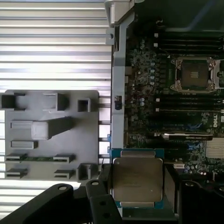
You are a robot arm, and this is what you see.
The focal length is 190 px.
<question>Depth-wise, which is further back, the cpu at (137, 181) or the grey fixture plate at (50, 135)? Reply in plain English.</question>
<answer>Given the cpu at (137, 181) and the grey fixture plate at (50, 135), the farther one from the lens is the grey fixture plate.</answer>
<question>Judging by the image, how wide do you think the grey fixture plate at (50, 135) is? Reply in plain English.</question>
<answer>The true width of the grey fixture plate at (50, 135) is 8.6 inches.</answer>
